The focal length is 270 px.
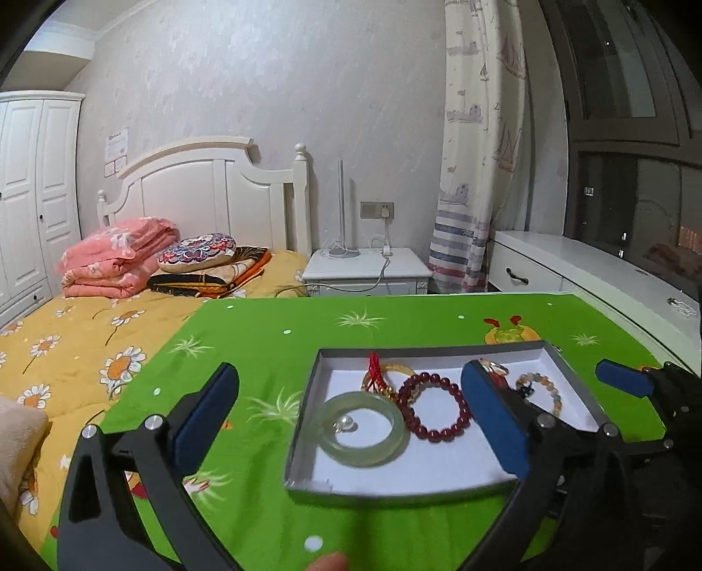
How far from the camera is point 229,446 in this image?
196 mm

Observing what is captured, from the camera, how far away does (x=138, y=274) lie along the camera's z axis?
961 mm

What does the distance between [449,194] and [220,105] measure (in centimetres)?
129.3

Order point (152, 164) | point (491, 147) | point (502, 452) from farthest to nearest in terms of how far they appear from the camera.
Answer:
point (152, 164) > point (491, 147) > point (502, 452)

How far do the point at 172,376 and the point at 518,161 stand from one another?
1.10 metres

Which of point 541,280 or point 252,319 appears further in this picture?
point 541,280

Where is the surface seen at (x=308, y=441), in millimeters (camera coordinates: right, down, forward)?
(-35, 127, 200)

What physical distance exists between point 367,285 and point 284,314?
25.61 inches

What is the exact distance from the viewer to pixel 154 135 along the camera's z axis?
1140 mm

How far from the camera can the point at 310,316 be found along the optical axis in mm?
426

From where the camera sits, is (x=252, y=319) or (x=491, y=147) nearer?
(x=252, y=319)

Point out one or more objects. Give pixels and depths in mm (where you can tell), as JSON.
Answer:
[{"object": "pale green jade bangle", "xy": [363, 428]}, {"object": "white nightstand", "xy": [369, 270], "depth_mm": 1103}, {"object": "dark red bead bracelet", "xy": [435, 406]}, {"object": "green cartoon-print cloth", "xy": [272, 352], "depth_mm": 337}, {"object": "bed", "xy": [88, 343]}, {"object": "shallow grey tray", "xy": [305, 414], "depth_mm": 215}]

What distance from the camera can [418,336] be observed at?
0.37 metres

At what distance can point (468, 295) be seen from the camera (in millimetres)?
482

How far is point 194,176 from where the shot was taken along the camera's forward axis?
1217mm

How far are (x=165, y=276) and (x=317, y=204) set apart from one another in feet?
2.68

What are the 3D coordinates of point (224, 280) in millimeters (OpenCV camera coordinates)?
(-473, -33, 949)

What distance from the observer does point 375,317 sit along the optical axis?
16.49 inches
